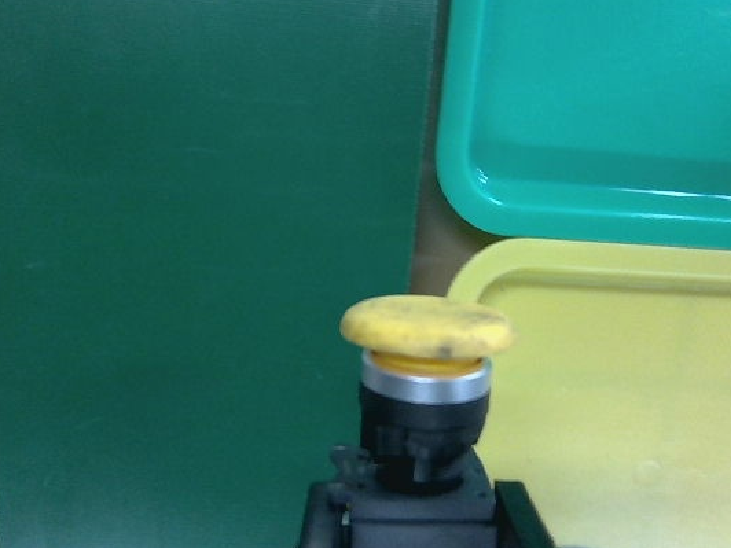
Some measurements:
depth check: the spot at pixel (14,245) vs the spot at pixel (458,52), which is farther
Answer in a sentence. The spot at pixel (458,52) lies farther out.
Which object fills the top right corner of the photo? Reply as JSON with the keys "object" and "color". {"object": "tray", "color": "teal green"}
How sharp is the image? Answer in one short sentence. The image is slightly soft and grainy, with little fine detail.
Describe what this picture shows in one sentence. A black device with a silver ring and a rounded yellow tip points up from the bottom edge, over a dark green surface with a teal tray and a yellow tray on the right.
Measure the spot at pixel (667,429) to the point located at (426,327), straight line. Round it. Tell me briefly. Close to 26 cm.
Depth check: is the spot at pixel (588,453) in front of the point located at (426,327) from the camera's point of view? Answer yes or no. no
